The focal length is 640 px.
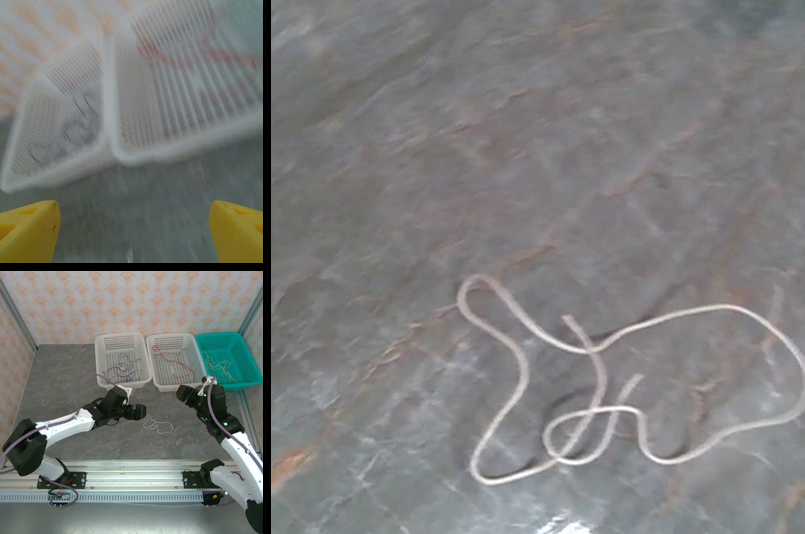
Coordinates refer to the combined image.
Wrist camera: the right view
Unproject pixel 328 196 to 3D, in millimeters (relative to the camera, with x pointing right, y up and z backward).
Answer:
(-69, 23, -206)

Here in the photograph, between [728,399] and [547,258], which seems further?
[728,399]

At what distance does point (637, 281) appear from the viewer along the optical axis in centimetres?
26.1

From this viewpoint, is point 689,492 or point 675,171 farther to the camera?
point 675,171

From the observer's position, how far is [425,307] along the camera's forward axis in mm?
215

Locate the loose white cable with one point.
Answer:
(588,399)

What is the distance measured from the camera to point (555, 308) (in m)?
0.239

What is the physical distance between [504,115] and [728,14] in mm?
155

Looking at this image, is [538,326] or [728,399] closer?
[538,326]

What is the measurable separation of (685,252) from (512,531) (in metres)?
0.133

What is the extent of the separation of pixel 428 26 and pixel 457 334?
4.58 inches

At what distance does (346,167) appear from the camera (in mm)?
210

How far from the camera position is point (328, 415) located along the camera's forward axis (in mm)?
194

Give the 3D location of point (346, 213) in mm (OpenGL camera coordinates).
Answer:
(-63, 18, -207)

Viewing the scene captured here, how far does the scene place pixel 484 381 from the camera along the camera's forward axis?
22.1 centimetres

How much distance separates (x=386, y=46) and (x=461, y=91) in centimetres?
3.2

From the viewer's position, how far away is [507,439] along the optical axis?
0.724 feet

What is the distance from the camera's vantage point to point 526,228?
240 mm
